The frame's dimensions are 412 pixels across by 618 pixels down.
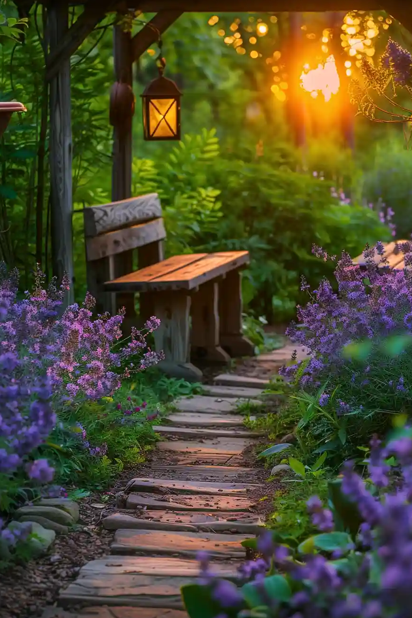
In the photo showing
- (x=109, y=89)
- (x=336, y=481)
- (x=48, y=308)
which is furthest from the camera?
(x=109, y=89)

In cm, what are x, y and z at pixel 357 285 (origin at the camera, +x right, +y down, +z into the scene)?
(84, -13, 493)

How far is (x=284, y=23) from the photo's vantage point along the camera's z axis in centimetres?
1921

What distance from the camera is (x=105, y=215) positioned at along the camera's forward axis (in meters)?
6.81

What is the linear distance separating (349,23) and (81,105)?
9.98 feet

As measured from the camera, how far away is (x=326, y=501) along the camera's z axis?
3675 mm

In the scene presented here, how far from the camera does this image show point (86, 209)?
6.59m

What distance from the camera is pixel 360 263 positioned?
289 inches

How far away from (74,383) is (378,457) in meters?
2.59

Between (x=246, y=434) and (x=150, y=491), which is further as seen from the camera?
(x=246, y=434)

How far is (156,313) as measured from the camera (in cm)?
687

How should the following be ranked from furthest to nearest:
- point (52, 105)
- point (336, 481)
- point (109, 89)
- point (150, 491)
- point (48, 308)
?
point (109, 89)
point (52, 105)
point (48, 308)
point (150, 491)
point (336, 481)

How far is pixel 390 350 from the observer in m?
4.03

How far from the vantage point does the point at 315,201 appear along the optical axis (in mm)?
9816

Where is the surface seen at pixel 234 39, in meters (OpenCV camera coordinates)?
(0.68, -6.38, 21.19)

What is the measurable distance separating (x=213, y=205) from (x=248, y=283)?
36.7 inches

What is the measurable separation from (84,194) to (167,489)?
4.45 metres

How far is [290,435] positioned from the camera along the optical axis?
5.06 meters

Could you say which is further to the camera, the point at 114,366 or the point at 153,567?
the point at 114,366

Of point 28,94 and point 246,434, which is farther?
point 28,94

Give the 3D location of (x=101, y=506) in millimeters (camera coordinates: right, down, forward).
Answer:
(-482, 912, 4120)

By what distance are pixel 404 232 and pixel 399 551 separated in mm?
12926

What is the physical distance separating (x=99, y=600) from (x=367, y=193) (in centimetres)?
1232
